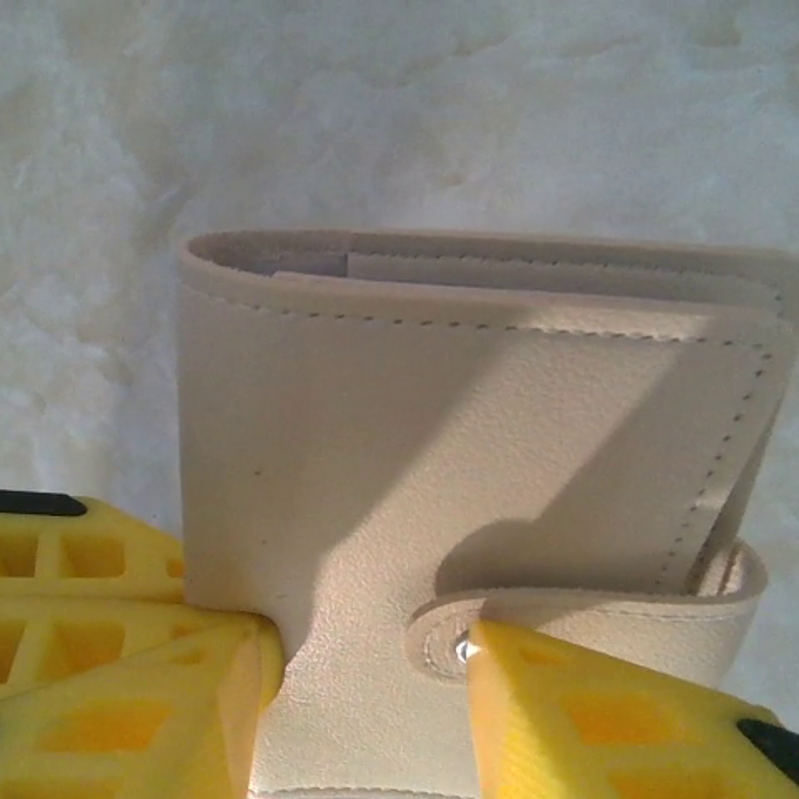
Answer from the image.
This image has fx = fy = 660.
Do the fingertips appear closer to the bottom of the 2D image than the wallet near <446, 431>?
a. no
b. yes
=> b. yes
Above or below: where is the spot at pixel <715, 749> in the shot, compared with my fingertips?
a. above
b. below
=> b. below
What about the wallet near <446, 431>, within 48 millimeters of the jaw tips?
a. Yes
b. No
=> a. Yes
